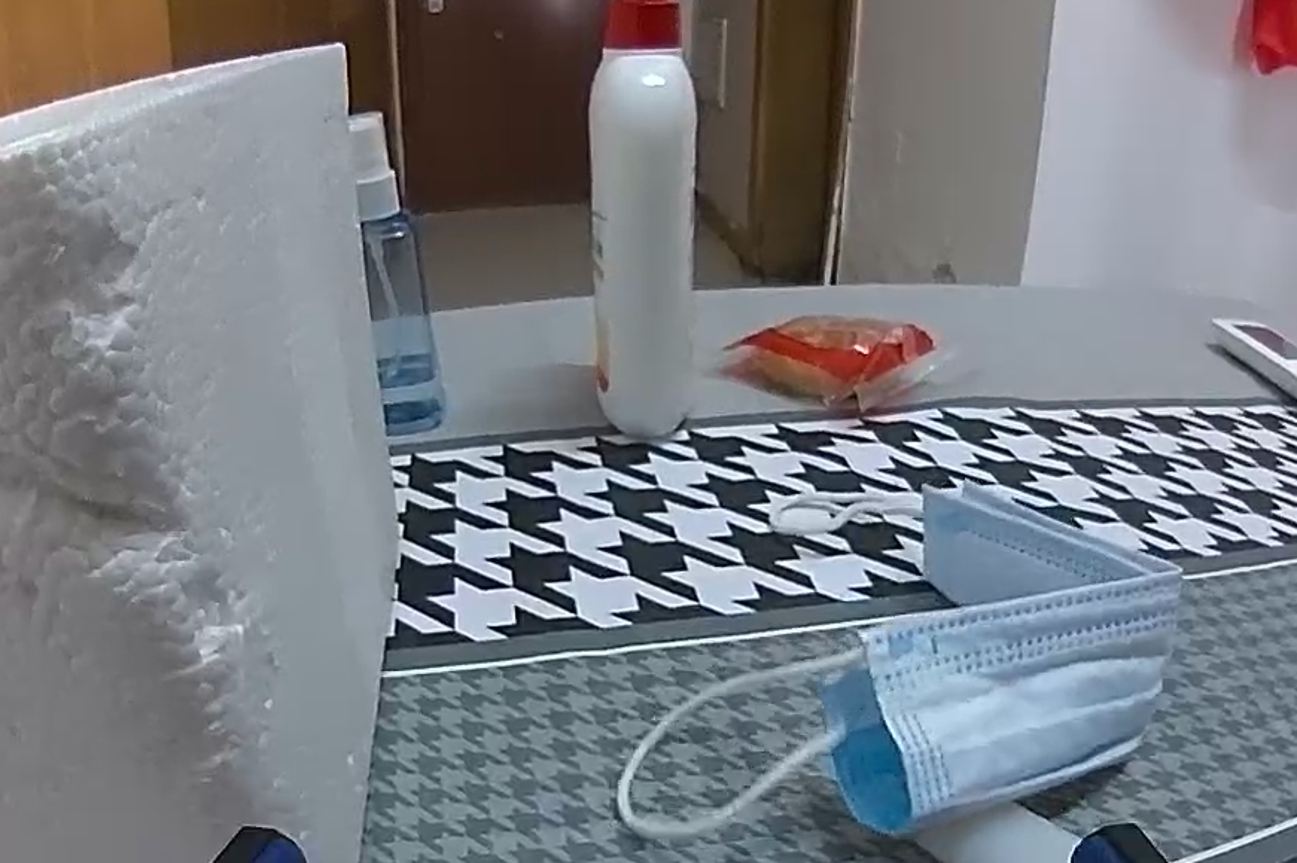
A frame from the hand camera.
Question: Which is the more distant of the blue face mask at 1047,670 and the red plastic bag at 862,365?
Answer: red plastic bag

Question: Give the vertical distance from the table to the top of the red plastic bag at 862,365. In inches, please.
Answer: 1.1

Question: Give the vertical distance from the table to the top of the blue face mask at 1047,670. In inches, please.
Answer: 1.9

